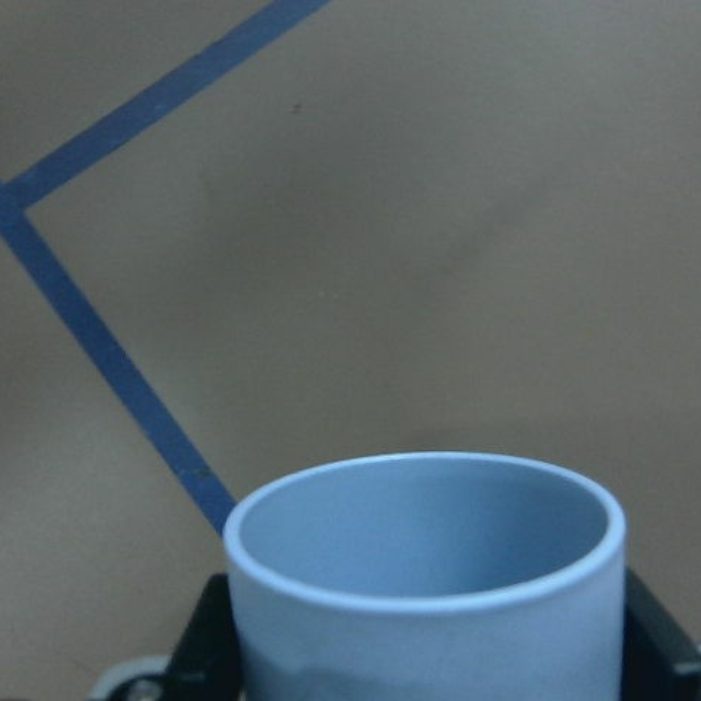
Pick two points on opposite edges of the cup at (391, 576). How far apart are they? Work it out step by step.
Physical span: about 8.1 cm
Edge pixels: (230, 576), (624, 576)
Apparent span = 624 - 230 = 394 px
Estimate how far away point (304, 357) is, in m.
0.21
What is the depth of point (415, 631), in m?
0.11
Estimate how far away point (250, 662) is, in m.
0.13
